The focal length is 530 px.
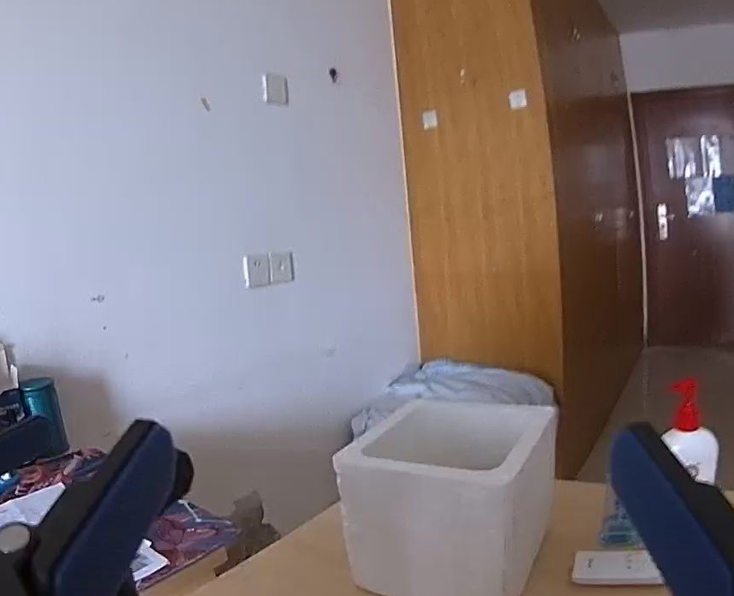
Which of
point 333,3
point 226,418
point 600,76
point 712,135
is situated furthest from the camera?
point 712,135

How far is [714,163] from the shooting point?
326.3 cm

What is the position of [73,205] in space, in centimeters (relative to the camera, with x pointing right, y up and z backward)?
(-63.0, 18.9, -98.4)

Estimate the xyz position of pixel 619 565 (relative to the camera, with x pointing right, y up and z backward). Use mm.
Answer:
(248, -272, -432)

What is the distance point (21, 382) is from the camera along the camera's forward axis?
2.868ft

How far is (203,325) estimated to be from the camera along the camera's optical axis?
127.2 centimetres

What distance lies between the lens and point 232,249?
4.416ft

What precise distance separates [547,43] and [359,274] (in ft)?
3.69

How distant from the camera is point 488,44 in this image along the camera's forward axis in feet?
5.63

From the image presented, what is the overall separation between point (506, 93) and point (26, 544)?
190.1cm

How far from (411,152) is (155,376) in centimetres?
129.7

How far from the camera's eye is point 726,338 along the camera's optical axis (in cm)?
339.9

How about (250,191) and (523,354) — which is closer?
(250,191)

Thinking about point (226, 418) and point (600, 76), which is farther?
point (600, 76)

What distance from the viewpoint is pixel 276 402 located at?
147.3 centimetres

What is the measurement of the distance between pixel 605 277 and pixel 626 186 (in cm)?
111.9

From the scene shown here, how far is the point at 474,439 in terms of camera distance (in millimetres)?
567

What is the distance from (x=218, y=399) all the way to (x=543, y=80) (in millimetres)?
1467

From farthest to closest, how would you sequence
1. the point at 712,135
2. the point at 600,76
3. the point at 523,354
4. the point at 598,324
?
the point at 712,135 > the point at 600,76 > the point at 598,324 > the point at 523,354

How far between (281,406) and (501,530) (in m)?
1.16

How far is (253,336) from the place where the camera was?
140.7 cm

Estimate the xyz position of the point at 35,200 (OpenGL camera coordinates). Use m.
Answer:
(-0.684, 0.190, -0.910)

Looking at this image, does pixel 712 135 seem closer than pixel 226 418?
No
